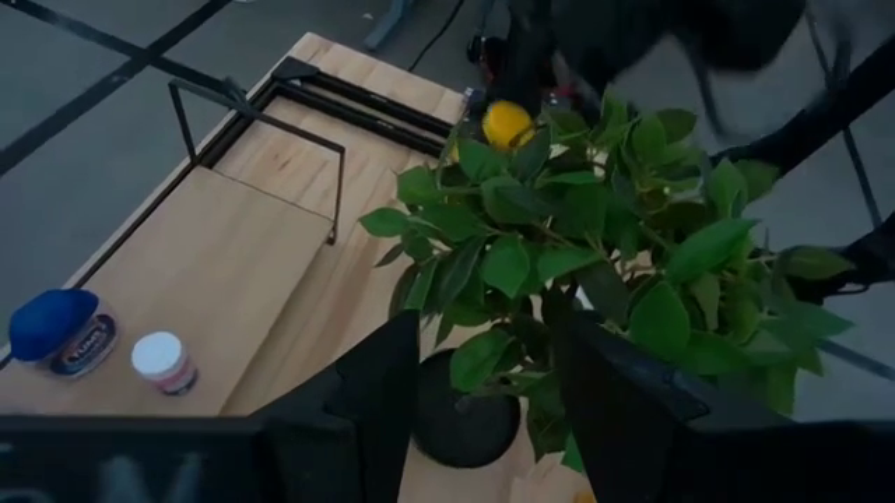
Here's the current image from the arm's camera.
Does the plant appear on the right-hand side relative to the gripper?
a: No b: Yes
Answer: b
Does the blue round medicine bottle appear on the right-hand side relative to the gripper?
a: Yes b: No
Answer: b
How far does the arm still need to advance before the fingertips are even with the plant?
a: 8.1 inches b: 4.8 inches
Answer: b
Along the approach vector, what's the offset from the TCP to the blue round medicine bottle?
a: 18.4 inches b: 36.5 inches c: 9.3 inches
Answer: c
